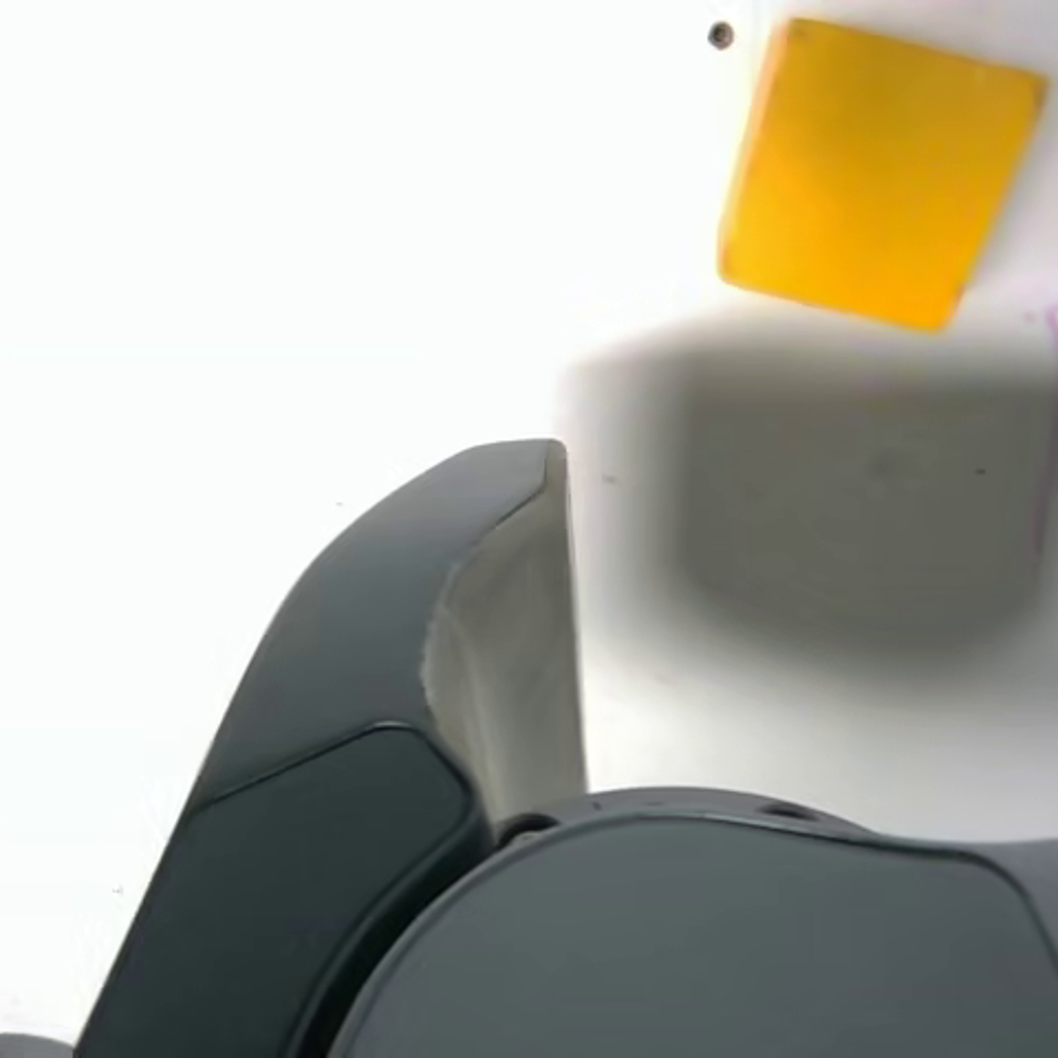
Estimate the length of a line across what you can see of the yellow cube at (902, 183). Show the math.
Real span ≈ 4.2 cm
Edges: (741, 143), (1002, 208)
Span in pixels = √((1002 - 741)² + (208 - 143)²) = 269 px
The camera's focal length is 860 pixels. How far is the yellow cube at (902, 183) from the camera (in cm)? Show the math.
Distance from the camera = focal length · real span / span in pixels = 860 · 4.2 / 269 = 13.4 cm
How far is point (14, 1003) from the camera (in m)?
0.380
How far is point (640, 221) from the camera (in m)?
0.180
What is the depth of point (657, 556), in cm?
21.9
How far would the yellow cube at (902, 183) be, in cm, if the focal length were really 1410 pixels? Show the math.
Distance from the camera = focal length · real span / span in pixels = 1410 · 4.2 / 269 = 22.0 cm
